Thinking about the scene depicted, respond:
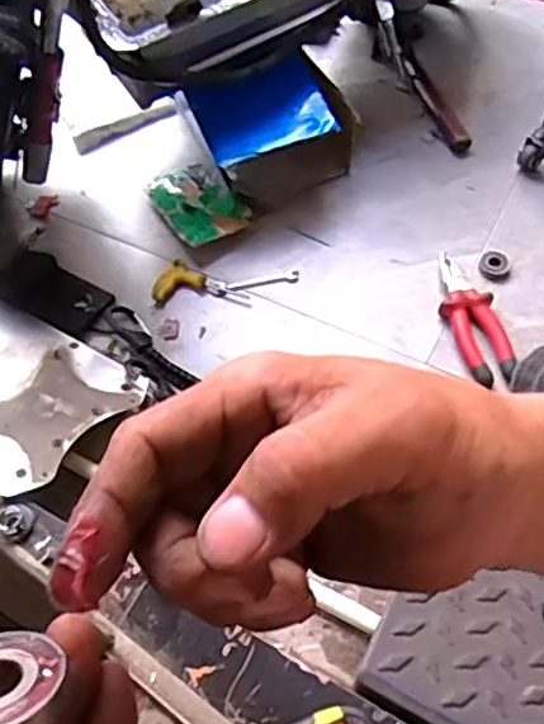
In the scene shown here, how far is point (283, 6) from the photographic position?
3.164 feet

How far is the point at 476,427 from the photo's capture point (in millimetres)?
208

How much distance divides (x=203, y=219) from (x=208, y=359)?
22.1 cm

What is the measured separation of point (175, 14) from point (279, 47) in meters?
0.156

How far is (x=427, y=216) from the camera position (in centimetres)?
102.6

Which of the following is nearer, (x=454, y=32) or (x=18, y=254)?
(x=18, y=254)

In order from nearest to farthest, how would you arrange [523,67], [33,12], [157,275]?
[33,12], [157,275], [523,67]

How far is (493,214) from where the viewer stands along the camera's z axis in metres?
1.020

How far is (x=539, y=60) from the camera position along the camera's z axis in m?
1.187

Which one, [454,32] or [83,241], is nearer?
[83,241]

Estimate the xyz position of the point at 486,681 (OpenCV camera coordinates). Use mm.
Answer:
(186, 278, 650)

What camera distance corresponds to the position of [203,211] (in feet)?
3.352

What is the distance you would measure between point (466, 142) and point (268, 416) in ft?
3.144

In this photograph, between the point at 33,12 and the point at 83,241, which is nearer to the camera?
the point at 33,12

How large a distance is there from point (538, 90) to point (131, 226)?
26.77 inches

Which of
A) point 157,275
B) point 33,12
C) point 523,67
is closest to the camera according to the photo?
point 33,12

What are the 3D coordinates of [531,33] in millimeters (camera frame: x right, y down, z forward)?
(443, -561, 1226)

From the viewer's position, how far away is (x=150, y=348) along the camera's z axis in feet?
3.023

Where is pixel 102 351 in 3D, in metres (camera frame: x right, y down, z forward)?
(-0.220, -0.013, 0.927)

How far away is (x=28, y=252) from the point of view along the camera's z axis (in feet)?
3.356

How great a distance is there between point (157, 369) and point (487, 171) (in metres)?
0.560

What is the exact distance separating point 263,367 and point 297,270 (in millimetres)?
762

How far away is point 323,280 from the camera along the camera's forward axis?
974 mm
